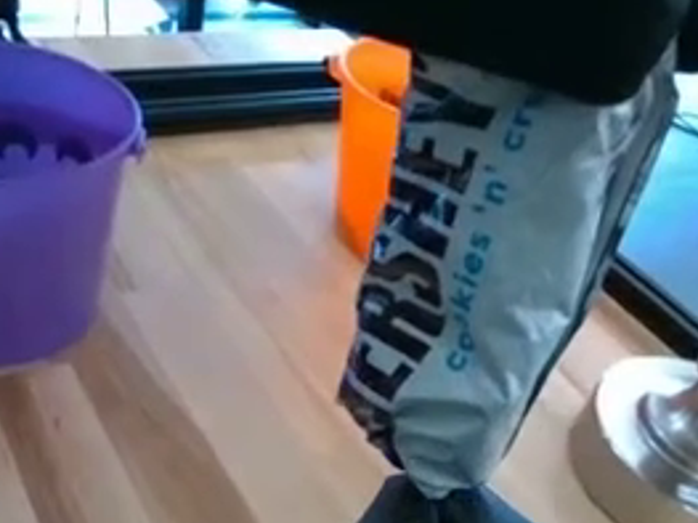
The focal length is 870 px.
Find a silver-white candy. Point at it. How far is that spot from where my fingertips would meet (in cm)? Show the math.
Where the fingertips would meet: at (444, 510), depth ≈ 10.9 cm
Silver-white candy: at (516, 232), depth ≈ 9.1 cm
Ahead = object depth - fingertip depth = 9.1 - 10.9 = -1.8 cm
Right of the fingertips ≈ 0.6 cm
Down from the fingertips ≈ -3.2 cm
Total distance = √(ahead² + right² + down²) = √((-1.8)² + 0.6² + (-3.2)²) = 3.7 cm
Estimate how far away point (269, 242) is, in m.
0.577
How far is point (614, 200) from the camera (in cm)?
9.2
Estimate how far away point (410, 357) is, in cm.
10.0
